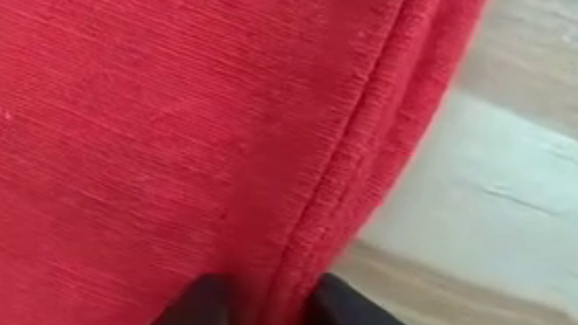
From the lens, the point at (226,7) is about 0.09 metres away.
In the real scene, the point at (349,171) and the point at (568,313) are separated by 0.04 metres, point to point.
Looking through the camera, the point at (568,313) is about 0.10 metres away.
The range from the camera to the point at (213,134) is 0.09 metres.
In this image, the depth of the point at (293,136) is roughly 0.09 metres.
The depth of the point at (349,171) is 0.09 metres.
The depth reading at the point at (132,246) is 0.09 metres.
